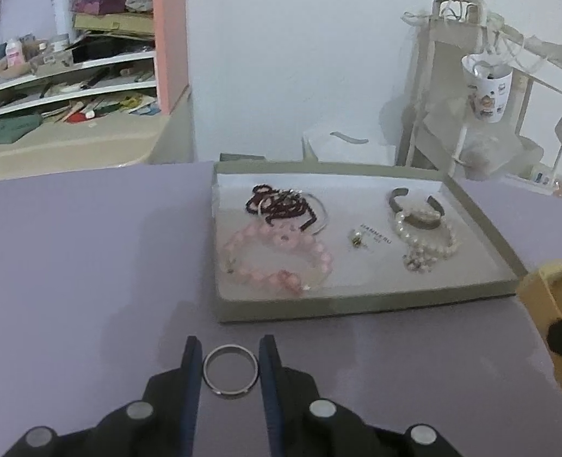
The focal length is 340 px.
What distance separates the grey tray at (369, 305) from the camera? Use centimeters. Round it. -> Around 23 cm.
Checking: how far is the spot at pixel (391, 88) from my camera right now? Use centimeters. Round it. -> Somewhere near 81 cm.
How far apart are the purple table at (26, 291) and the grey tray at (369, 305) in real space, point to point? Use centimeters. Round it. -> Looks like 28 cm.
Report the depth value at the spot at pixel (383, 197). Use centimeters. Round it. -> Its depth is about 37 cm.
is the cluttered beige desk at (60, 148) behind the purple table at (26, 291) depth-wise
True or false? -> True.
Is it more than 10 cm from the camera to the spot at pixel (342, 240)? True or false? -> True.
